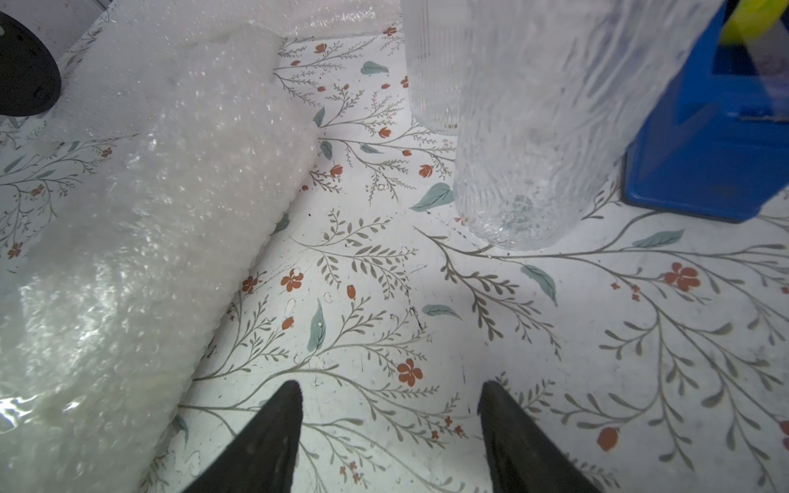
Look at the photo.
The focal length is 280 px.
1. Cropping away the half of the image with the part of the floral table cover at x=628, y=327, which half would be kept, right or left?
left
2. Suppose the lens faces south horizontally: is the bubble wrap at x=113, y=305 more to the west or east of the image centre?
east
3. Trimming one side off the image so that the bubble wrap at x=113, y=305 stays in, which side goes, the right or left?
right
